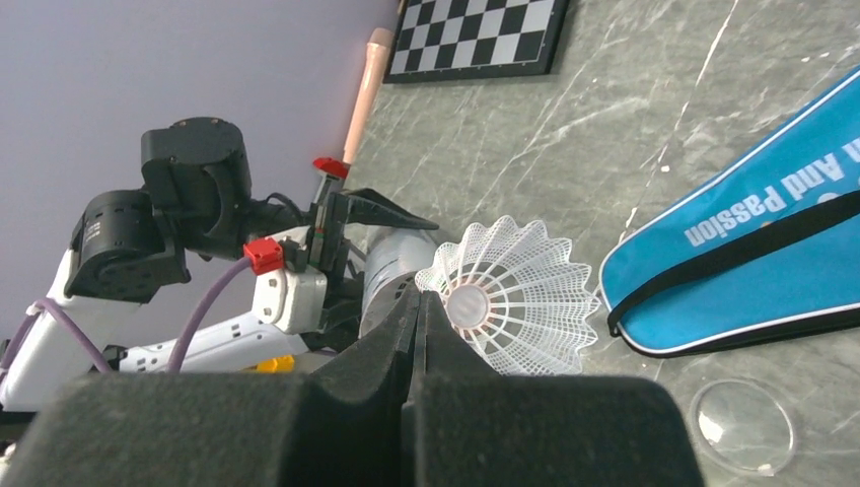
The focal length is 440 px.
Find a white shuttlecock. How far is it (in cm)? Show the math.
Pixel: (503, 276)
Endpoints: (464, 235), (578, 353)
Size in the image = sqrt((578 - 464)**2 + (353 - 235)**2) = 164 px
Physical size ~ 6.4 cm
Distance = focal length * physical size / size in the image = 440 * 6.4 / 164 = 17.2 cm
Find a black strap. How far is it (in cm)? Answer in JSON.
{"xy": [792, 228], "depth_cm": 31.1}
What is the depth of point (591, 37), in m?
0.468
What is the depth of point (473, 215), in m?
0.552
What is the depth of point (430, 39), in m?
0.635
